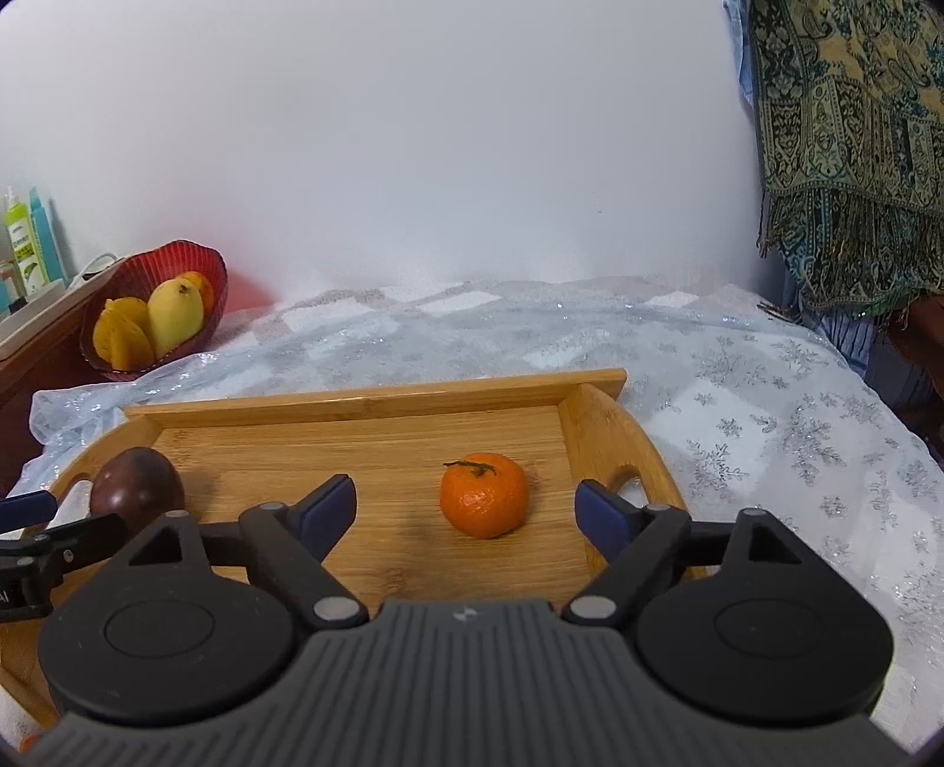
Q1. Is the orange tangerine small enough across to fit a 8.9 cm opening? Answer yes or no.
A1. yes

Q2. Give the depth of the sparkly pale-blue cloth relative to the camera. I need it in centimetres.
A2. It's 23.8 cm away.

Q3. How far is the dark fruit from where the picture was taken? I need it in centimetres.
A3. Close to 18.7 cm.

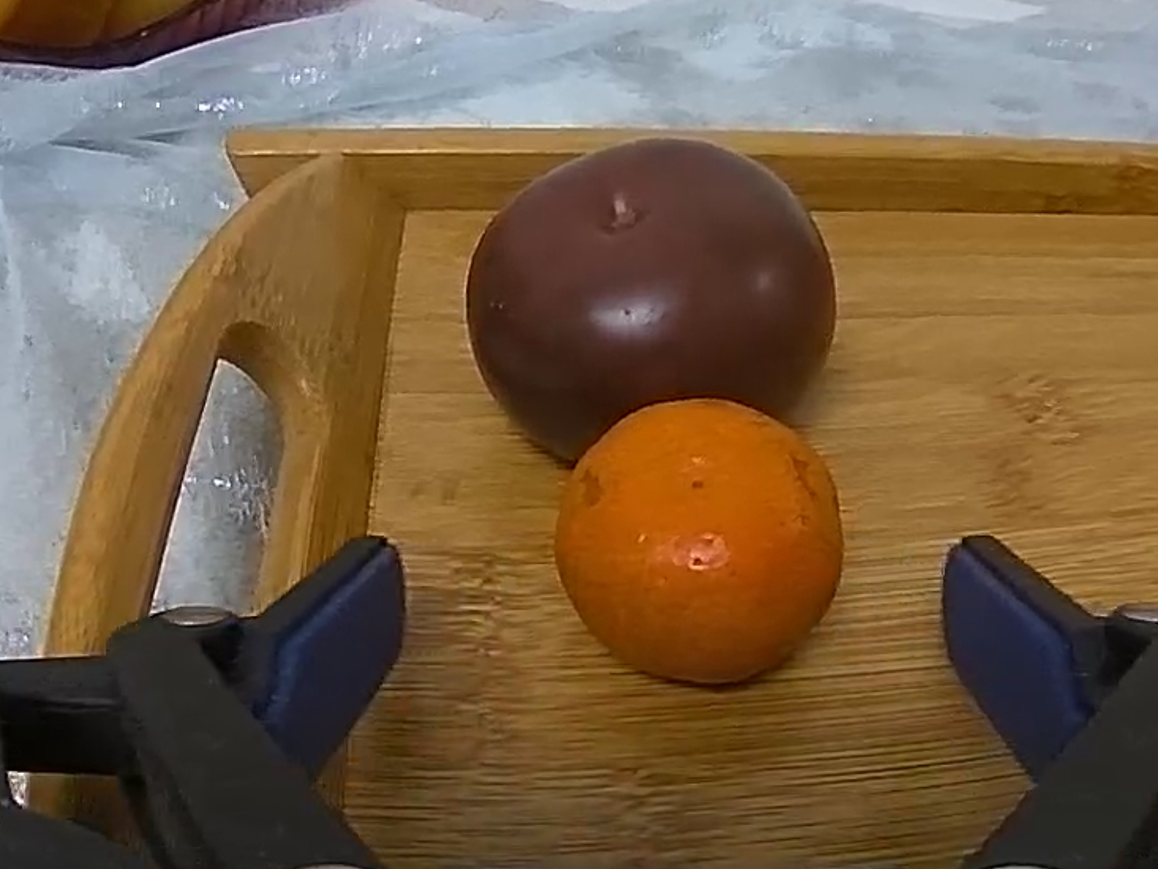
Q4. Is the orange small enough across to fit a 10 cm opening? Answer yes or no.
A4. yes

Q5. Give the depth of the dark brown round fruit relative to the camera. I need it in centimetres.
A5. It's 19.2 cm away.

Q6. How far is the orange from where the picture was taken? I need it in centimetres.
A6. Close to 15.9 cm.

